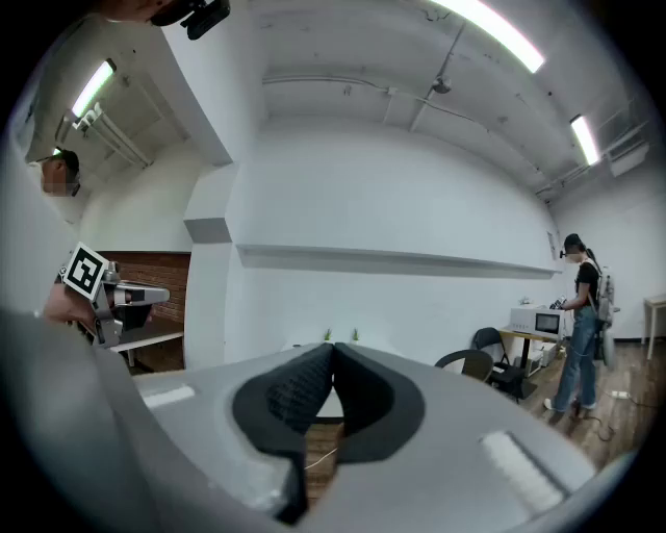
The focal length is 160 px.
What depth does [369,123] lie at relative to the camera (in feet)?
4.757

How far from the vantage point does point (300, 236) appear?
1138mm

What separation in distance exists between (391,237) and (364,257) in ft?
0.910

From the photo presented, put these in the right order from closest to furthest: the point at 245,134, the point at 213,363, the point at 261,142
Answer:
the point at 213,363 → the point at 245,134 → the point at 261,142

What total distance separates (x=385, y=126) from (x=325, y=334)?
2.333 m

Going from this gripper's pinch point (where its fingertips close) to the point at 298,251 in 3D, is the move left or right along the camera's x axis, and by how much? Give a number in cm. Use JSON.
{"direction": "left", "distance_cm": 29.3}

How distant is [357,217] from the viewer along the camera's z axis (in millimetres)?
1195

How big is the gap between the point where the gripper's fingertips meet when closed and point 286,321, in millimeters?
1201

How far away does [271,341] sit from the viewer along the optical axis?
114.5 centimetres

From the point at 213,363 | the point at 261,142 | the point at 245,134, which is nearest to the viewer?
the point at 213,363

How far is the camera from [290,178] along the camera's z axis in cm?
122.9

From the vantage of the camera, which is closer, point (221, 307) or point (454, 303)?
point (221, 307)

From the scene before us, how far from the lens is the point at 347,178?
1262 mm

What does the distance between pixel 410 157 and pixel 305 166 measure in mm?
1107

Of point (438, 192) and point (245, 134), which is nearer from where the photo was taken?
point (245, 134)

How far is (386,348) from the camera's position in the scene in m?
1.081

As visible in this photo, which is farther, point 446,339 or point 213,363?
point 446,339

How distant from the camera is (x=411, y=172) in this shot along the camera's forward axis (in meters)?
1.337

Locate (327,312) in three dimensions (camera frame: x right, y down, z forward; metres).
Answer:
(-0.056, 0.367, 1.214)

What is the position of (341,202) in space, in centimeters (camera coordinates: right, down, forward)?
(6.0, -51.7, 121.1)

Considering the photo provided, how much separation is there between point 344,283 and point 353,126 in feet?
5.675

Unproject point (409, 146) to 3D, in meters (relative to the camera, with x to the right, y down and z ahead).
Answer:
(0.848, -1.360, 1.418)

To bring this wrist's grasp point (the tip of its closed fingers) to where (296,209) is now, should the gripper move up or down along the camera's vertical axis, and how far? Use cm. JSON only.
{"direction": "up", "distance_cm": 50.0}

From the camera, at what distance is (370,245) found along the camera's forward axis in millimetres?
1158

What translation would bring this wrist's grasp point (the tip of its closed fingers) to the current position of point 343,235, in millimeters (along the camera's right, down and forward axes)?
(79, -284, 1052)

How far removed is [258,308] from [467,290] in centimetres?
199.3

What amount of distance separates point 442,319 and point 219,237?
204.4cm
